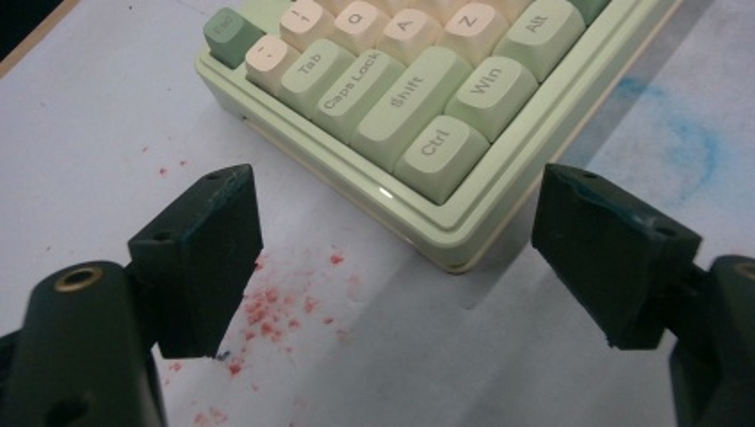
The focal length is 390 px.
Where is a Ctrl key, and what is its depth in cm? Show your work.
Pixel: (444, 153)
Endpoints: (415, 189), (466, 125)
Apparent size = sqrt((466 - 415)^2 + (189 - 125)^2) = 82 px
Real size ≈ 2.2 cm
Depth = focal length * real size / apparent size = 390 * 2.2 / 82 = 10.5 cm
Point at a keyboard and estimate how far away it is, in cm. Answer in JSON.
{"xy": [422, 96], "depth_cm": 11.2}
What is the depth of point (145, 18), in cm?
25.8
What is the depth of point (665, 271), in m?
0.069
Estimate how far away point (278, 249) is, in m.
0.144
